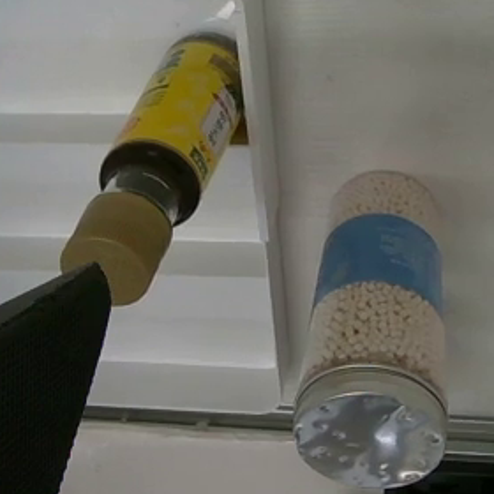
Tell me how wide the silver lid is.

about 5.5 cm

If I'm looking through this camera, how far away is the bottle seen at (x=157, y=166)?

about 23.7 cm

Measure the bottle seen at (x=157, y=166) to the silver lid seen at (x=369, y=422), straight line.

about 11.7 cm

